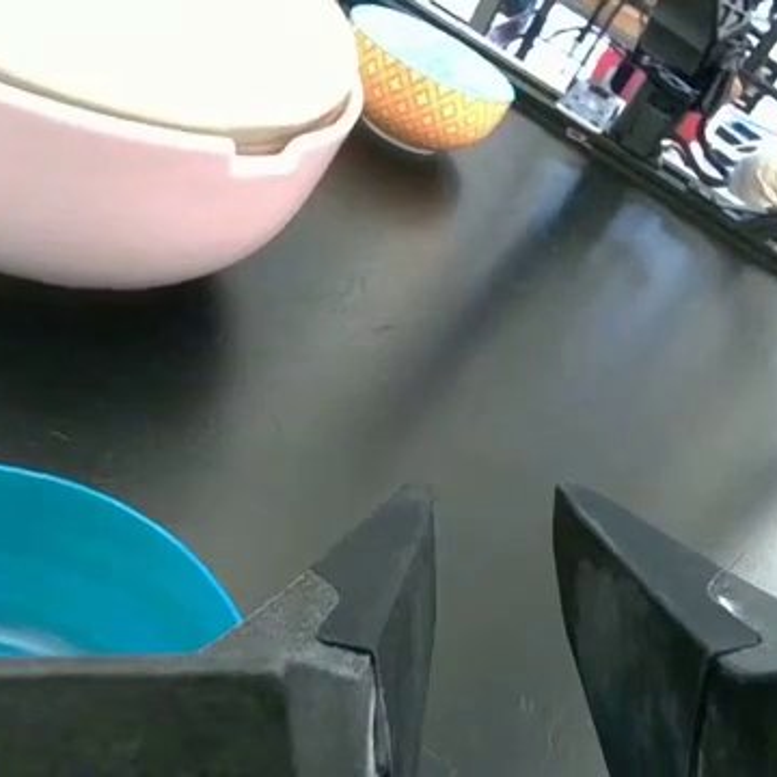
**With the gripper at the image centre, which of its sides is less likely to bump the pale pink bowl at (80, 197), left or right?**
right

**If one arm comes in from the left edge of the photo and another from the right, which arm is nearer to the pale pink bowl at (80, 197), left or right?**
left

